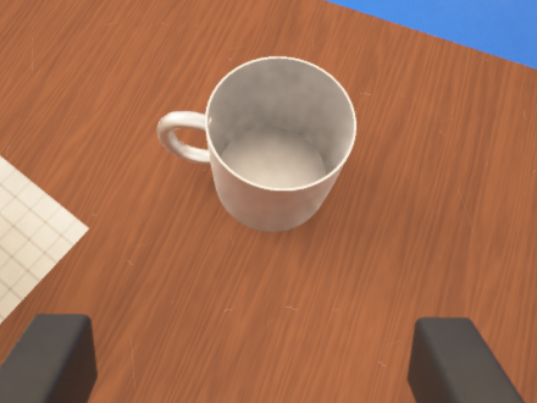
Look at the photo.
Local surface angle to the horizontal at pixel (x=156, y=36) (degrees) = 0
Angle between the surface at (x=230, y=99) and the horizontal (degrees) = 90
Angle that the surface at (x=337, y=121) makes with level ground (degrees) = 90
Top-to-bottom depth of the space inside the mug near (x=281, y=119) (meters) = 0.081
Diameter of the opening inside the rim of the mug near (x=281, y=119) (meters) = 0.079
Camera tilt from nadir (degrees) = 19
